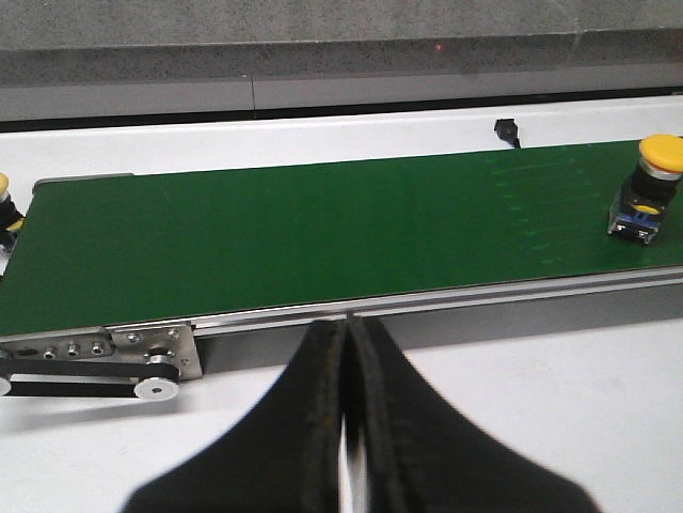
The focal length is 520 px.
| the spot at pixel 330,494-the spot at pixel 570,336 closer to camera | spot at pixel 330,494 |
| the spot at pixel 228,97 vs the spot at pixel 388,328 farther | spot at pixel 228,97 |
| distance between the spot at pixel 549,65 and the spot at pixel 330,494 (cm) | 65.0 |
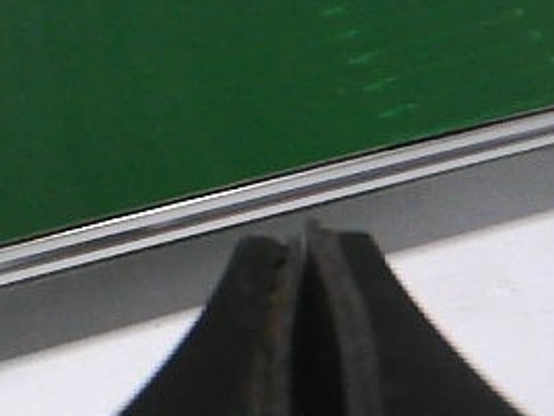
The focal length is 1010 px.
| the spot at pixel 252,305-the spot at pixel 357,227 closer to camera | spot at pixel 252,305 |
| the spot at pixel 377,46 vs the spot at pixel 417,390 farther | spot at pixel 377,46 |
| distance between the spot at pixel 417,390 and the spot at pixel 357,227 (cm) | 34.4 |
